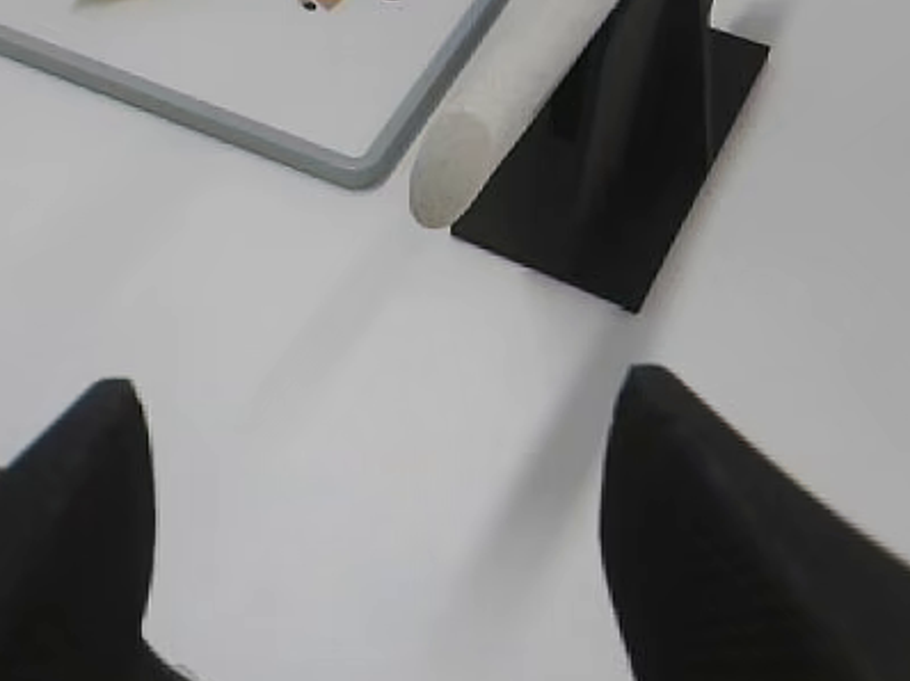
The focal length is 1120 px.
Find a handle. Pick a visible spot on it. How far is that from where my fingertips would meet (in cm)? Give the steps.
Where the fingertips would meet: at (384, 464), depth ≈ 12.1 cm
Handle: at (515, 76), depth ≈ 27.3 cm
Ahead = object depth − fingertip depth = 27.3 − 12.1 = 15.2 cm
Right of the fingertips ≈ 3.0 cm
Down from the fingertips ≈ -6.3 cm
Distance = √(ahead² + right² + down²) = √(15.2² + 3.0² + (-6.3)²) = 16.7 cm
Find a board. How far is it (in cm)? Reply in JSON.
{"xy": [307, 33], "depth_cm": 49.3}
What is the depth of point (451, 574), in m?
0.350
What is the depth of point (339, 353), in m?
0.399
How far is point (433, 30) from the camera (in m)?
0.492
